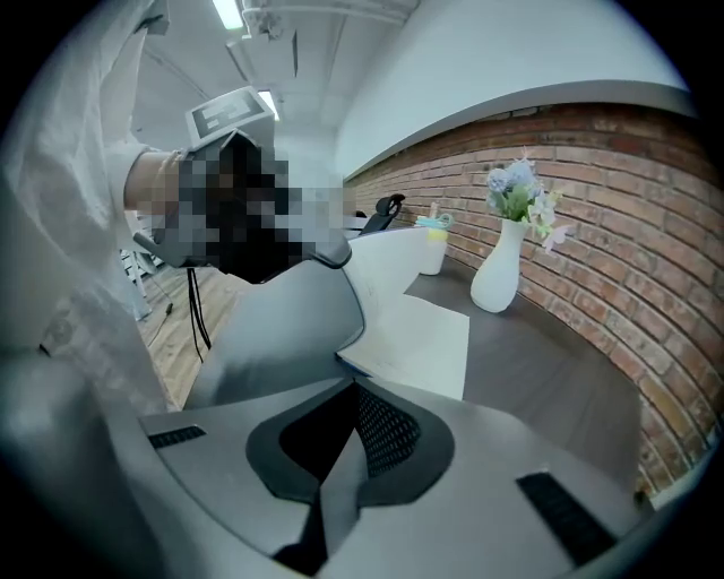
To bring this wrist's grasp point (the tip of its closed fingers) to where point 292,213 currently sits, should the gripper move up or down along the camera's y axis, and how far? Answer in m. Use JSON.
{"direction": "up", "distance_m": 0.109}

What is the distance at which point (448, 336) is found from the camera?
0.788 feet

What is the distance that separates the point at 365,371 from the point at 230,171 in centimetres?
22.0

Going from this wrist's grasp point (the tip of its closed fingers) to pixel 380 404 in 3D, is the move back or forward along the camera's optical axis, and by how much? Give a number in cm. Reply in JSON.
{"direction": "back", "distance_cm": 2.8}

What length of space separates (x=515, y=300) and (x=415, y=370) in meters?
0.485

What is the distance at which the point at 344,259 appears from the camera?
136 mm

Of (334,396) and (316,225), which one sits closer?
(334,396)

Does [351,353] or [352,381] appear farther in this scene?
[351,353]

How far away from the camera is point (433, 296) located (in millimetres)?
379

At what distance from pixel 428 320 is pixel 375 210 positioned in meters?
1.718

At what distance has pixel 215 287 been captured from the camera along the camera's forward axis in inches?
67.33

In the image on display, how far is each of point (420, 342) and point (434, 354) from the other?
27 mm

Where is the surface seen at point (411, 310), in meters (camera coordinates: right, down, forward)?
(0.092, 0.034, 0.297)

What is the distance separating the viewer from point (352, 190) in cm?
256.8

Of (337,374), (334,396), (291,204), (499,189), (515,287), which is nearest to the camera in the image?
(334,396)

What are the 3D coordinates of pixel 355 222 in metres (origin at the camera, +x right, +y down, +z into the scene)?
(-0.037, -0.641, 1.509)

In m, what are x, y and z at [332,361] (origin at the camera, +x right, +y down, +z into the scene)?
(-0.033, 0.083, 0.192)

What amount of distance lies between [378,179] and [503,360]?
6.258ft

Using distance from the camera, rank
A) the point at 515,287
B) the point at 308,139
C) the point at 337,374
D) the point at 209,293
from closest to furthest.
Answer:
the point at 337,374 → the point at 515,287 → the point at 209,293 → the point at 308,139

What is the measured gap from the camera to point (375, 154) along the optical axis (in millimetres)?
1336

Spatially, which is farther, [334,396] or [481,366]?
[481,366]

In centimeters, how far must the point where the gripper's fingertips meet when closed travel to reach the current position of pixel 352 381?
0.8

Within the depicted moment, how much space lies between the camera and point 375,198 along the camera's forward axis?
1.725 meters

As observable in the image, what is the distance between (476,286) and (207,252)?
468mm

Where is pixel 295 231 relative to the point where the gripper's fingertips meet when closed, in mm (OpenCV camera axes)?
(-39, -97, 9)

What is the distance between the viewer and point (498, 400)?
0.483 feet

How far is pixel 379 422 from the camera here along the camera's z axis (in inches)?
3.10
